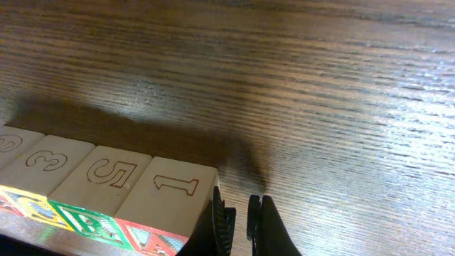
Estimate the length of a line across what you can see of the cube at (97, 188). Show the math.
True size: about 4.2 cm
Edges: (87, 237), (107, 147)
Size in pixels = sqrt((107 - 87)^2 + (237 - 147)^2) = 92 px
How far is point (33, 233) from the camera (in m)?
0.27
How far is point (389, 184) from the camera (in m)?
0.08
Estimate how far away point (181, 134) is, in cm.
9.0
